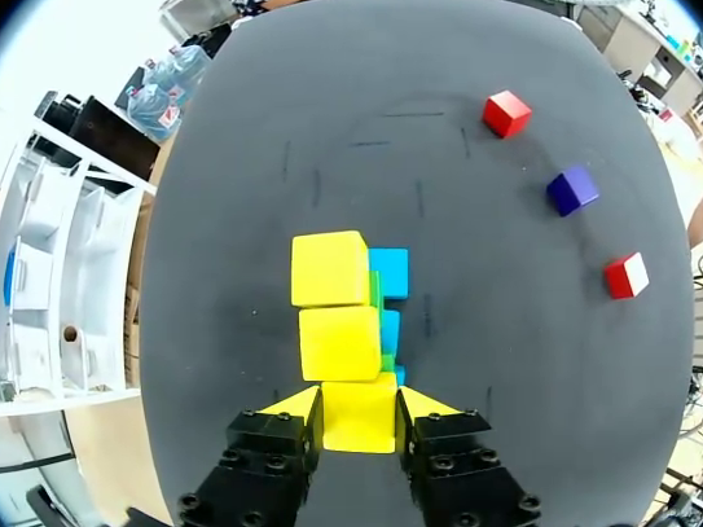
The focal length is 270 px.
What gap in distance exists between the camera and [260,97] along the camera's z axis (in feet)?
0.878

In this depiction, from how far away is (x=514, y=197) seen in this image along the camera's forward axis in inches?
7.54

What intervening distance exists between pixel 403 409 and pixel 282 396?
0.136 meters

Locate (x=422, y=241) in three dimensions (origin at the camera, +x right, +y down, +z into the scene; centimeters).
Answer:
(5.3, -1.7, 19.8)

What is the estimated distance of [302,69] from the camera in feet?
0.880

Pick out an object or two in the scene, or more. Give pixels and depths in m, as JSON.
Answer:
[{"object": "end yellow cube", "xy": [357, 413], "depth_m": 0.099}]

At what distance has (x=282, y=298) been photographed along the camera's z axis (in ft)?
0.682

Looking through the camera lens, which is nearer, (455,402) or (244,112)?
(455,402)

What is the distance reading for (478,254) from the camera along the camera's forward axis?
0.616 ft

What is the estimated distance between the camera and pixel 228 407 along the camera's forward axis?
0.196 meters

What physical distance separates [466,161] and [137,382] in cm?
161.6

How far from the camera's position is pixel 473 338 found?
17.6cm

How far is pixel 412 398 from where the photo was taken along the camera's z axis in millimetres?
93

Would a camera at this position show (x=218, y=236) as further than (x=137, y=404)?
No

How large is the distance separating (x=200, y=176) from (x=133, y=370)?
1377 mm

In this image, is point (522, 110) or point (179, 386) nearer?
point (522, 110)

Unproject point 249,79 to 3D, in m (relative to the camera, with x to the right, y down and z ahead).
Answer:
(-0.135, -0.247, 0.284)

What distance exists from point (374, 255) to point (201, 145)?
25.7 centimetres
